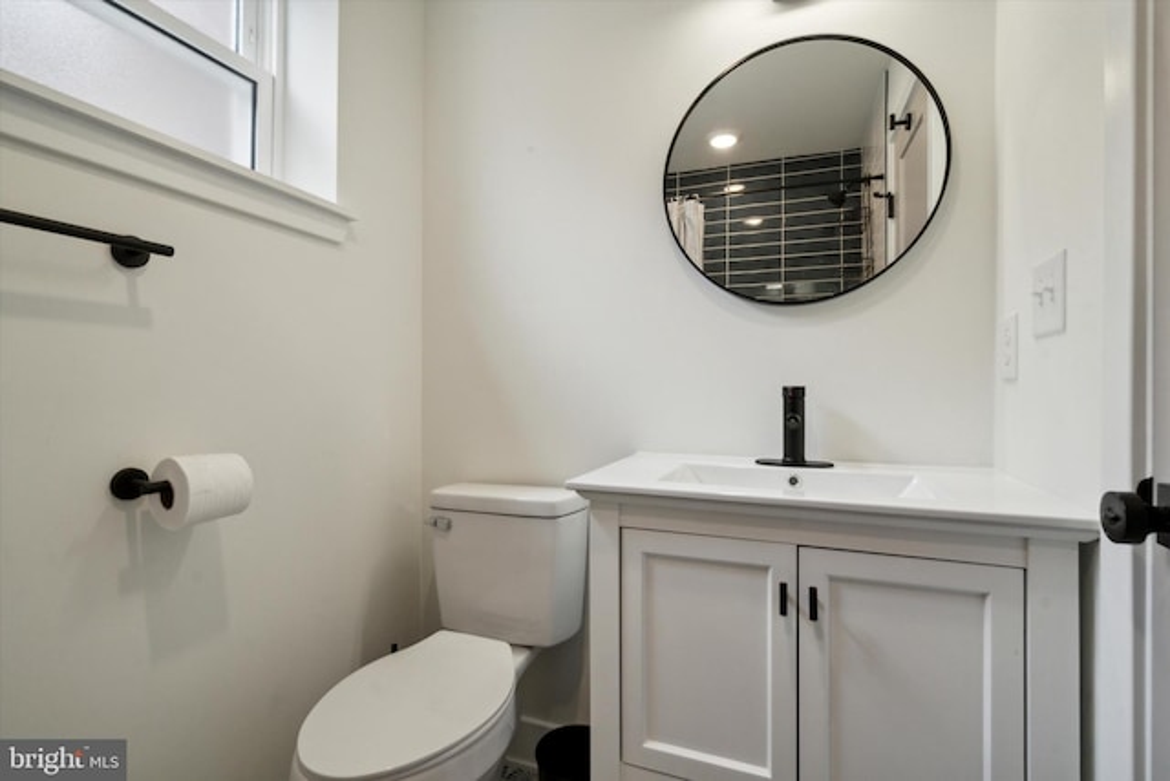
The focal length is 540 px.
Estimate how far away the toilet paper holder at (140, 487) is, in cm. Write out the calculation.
Edges: (110, 481), (174, 492)
Actual size ~ 11.8 cm
Apparent size = sqrt((174 - 110)**2 + (492 - 481)**2) = 65 px
Depth = focal length * actual size / apparent size = 540 * 11.8 / 65 = 98.0 cm
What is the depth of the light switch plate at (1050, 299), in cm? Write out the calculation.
Edges: (1048, 258), (1048, 336)
Actual size ~ 13.4 cm
Apparent size = 336 - 258 = 78 px
Depth = focal length * actual size / apparent size = 540 * 13.4 / 78 = 92.8 cm
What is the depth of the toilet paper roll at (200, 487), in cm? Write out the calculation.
Edges: (147, 501), (252, 472)
Actual size ~ 19.9 cm
Apparent size = sqrt((252 - 147)**2 + (501 - 472)**2) = 109 px
Depth = focal length * actual size / apparent size = 540 * 19.9 / 109 = 98.6 cm
